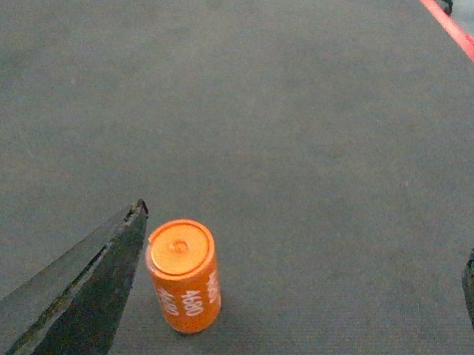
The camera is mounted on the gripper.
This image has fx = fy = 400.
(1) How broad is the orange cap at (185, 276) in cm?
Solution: 4.2
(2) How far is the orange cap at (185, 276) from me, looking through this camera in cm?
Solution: 24.6
